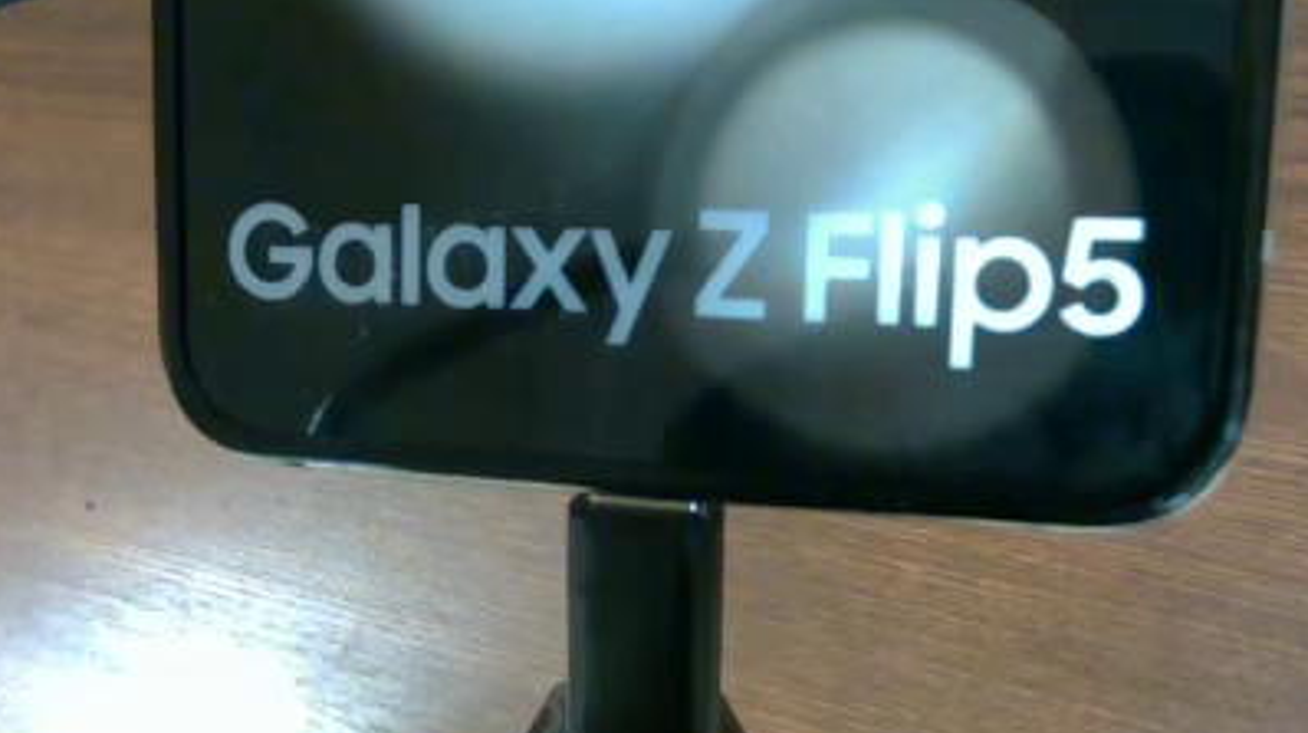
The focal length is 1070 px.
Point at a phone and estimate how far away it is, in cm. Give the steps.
Pixel: (718, 70)
Edges: (159, 141), (1270, 141)
Apparent span = 1270 - 159 = 1111 px
Actual span ≈ 7.0 cm
Distance from the camera = focal length · actual span / apparent span = 1070 · 7.0 / 1111 = 6.7 cm
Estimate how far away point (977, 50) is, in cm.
6.1
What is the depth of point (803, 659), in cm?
30.1
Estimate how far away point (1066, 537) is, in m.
0.280
